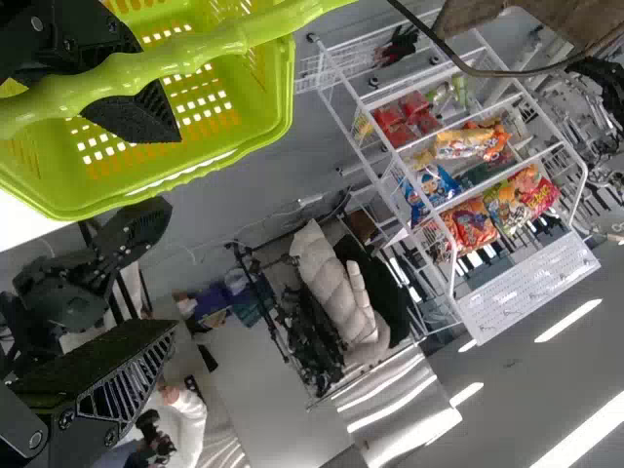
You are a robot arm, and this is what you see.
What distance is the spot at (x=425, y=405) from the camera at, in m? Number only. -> 3.68
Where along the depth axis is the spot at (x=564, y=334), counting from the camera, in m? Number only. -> 5.28
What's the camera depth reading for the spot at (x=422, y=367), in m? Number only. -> 3.75
